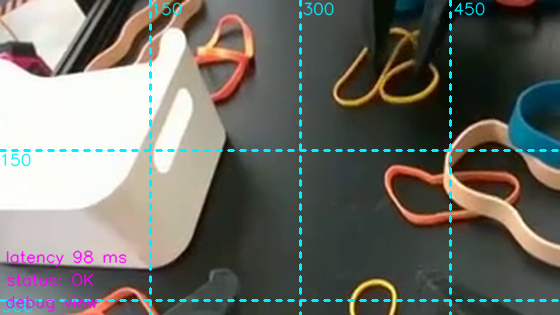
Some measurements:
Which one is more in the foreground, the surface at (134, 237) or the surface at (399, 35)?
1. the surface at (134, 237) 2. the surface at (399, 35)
1. the surface at (134, 237)
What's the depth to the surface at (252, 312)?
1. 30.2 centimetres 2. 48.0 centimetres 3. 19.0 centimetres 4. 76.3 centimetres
1. 30.2 centimetres
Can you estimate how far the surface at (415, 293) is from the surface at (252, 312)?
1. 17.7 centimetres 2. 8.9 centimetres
2. 8.9 centimetres
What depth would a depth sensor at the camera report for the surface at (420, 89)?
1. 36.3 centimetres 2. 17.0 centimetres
1. 36.3 centimetres
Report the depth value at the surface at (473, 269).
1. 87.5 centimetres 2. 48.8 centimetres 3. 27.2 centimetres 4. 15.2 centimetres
3. 27.2 centimetres
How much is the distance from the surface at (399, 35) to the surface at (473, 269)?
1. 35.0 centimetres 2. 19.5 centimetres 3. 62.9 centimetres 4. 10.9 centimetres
2. 19.5 centimetres
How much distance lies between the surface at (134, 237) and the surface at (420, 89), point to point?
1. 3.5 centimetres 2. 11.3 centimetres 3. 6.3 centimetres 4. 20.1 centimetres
4. 20.1 centimetres
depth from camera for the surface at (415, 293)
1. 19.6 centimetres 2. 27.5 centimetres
2. 27.5 centimetres
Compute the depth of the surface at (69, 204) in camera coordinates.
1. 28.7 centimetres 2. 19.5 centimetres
1. 28.7 centimetres
